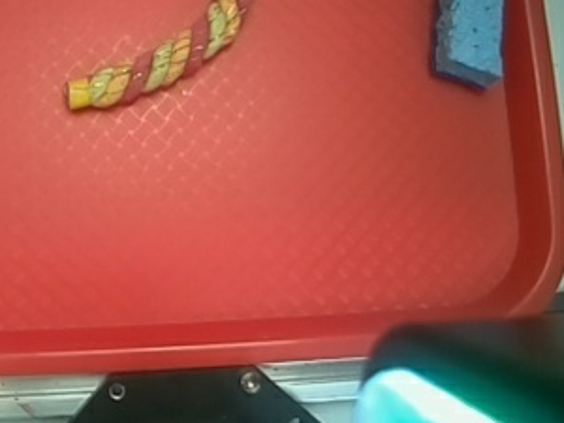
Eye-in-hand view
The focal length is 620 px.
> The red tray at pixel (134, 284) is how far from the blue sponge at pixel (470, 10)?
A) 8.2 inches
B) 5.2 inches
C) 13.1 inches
A)
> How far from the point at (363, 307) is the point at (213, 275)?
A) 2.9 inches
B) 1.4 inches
A)
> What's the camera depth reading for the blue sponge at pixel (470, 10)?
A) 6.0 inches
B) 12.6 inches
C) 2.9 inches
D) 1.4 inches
B)
